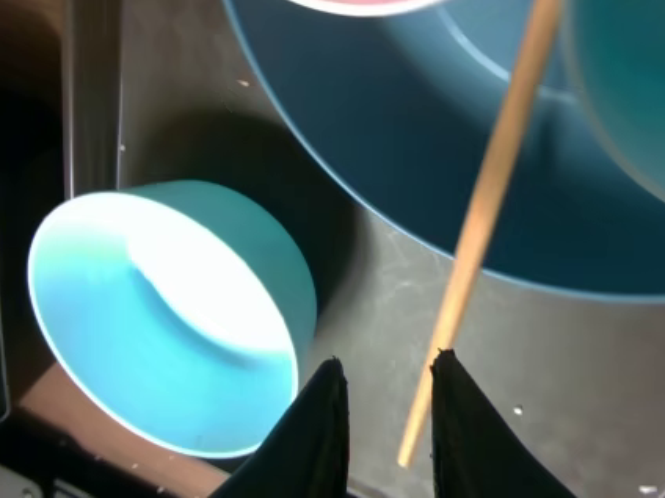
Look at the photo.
How broad is the light-blue cup near (171, 281)?
0.116 m
Judging from the image, how far is the blue plate near (388, 85) from the light-blue cup near (171, 281)?
0.151 m
